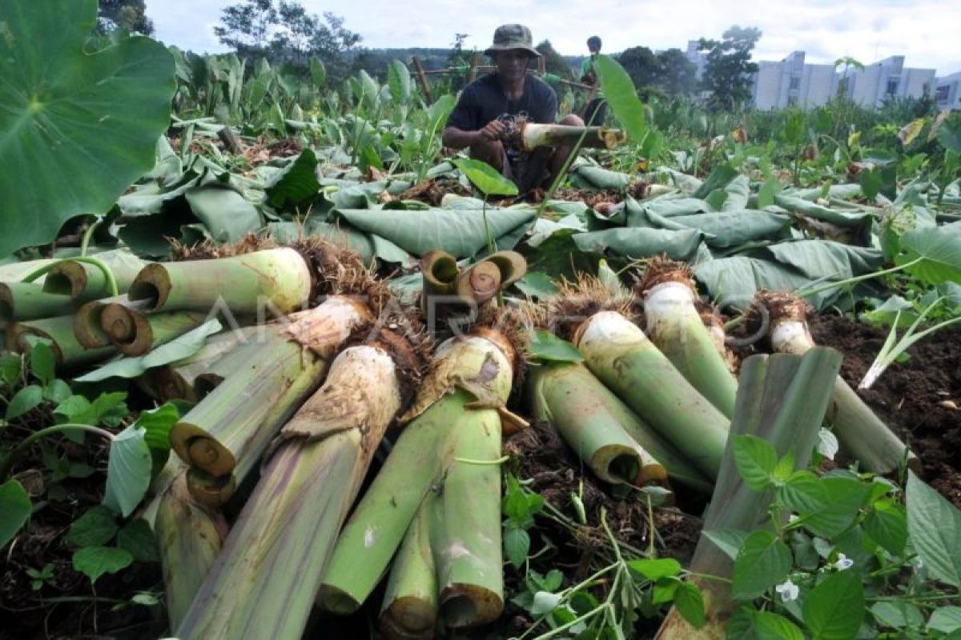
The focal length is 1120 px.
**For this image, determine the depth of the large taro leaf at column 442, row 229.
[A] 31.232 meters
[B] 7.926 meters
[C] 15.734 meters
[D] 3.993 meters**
[D] 3.993 meters

